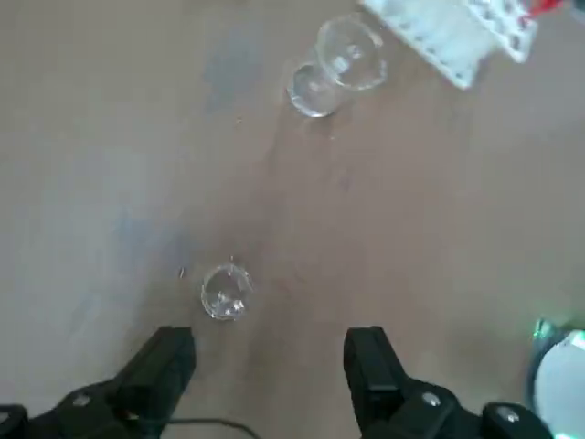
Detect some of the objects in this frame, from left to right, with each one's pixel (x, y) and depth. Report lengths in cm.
1. clear plastic cup: [227, 292], 38.6 cm
2. white round device: [558, 398], 56.9 cm

